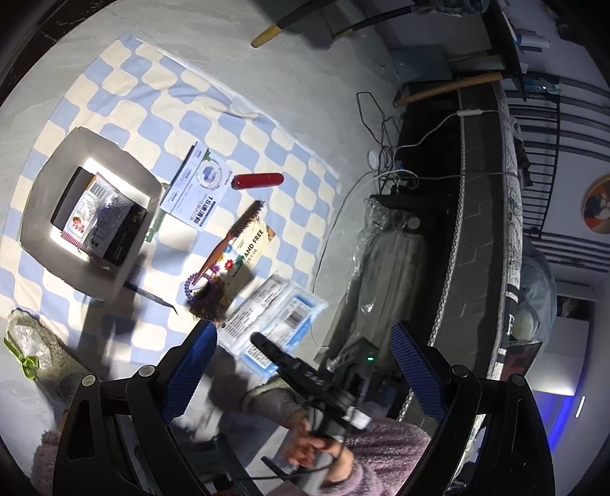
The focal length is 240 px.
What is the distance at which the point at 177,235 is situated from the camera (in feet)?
1.569

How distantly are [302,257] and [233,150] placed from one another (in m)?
0.367

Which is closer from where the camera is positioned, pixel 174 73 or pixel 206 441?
pixel 174 73

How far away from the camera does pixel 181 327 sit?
1.670 ft

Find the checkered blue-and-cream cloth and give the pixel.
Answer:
(126,95)

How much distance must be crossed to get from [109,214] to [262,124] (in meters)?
0.445

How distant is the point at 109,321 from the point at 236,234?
38.6 centimetres

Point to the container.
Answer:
(34, 214)

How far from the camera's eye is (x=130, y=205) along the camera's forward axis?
39.9 cm

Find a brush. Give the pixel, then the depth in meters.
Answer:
(236,233), 0.571 meters

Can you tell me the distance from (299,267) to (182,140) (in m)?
0.482

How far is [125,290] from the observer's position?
0.413 meters

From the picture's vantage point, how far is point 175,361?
0.081 meters

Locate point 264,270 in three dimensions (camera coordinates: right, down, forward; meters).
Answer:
(-0.100, 0.047, 0.637)

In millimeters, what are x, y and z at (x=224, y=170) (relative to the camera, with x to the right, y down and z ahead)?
(-186, -200, 527)

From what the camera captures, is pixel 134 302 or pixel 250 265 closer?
pixel 134 302

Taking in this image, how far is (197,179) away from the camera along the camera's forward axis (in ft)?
1.603

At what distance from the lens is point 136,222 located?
410 millimetres

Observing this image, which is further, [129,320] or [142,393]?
[129,320]

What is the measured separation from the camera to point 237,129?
52.7cm
